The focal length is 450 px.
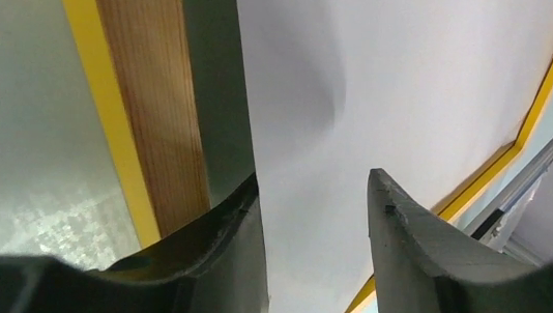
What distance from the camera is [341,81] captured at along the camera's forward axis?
15.0 cm

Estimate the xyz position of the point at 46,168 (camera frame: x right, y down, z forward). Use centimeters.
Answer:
(-5.1, 0.2, 10.6)

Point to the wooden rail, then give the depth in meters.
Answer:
(129, 61), 0.086 meters

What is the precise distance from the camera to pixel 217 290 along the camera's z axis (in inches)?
3.03

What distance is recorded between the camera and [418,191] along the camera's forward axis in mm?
269

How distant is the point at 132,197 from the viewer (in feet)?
0.394

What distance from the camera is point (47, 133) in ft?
0.331

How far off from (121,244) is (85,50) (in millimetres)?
64

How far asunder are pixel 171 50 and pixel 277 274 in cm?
11.4

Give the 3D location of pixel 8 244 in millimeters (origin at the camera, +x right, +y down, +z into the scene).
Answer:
(-61, 20, 111)

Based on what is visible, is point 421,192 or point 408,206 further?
point 421,192

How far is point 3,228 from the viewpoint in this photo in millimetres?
108

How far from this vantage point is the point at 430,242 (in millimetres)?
84

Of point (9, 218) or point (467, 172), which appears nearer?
point (9, 218)

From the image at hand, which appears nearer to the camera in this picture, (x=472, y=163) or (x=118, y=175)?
(x=118, y=175)

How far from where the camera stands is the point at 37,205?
0.362ft

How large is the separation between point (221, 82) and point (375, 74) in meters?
0.068

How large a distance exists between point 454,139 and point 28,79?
0.237 m
